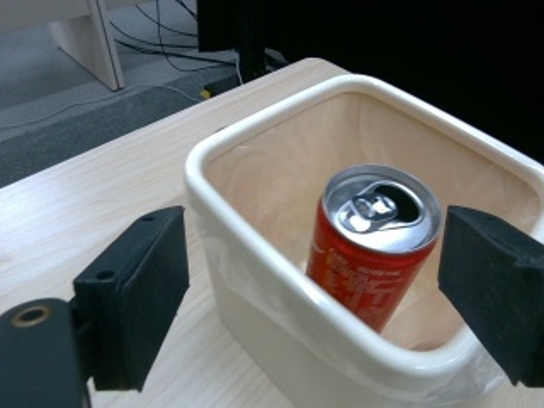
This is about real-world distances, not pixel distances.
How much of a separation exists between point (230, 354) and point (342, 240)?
6.23 inches

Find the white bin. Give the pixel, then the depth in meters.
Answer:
[267,281], 0.157 meters

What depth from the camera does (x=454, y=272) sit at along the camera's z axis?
3.59 inches

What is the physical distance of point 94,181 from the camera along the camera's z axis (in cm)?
37.7

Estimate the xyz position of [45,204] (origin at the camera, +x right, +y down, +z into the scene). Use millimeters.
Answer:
(-211, 1, 351)

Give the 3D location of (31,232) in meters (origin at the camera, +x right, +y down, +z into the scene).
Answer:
(-0.210, 0.024, 0.329)

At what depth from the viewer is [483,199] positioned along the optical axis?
228 millimetres

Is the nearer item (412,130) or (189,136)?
(412,130)

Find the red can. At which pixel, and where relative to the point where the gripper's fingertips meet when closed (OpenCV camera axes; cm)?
[373, 242], offset (2.8, 0.8, 3.9)

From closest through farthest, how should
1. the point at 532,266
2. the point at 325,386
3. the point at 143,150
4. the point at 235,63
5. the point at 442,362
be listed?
1. the point at 532,266
2. the point at 442,362
3. the point at 325,386
4. the point at 143,150
5. the point at 235,63

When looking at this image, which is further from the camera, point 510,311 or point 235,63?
point 235,63

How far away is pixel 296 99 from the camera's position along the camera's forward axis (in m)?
0.234

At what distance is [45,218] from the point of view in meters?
0.341

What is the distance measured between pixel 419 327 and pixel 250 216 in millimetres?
155

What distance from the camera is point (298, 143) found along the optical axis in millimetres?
254

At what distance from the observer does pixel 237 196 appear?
235 millimetres

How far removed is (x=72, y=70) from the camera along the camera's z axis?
172.7 centimetres

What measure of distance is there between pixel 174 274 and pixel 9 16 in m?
1.589

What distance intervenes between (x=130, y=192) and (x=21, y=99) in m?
1.532
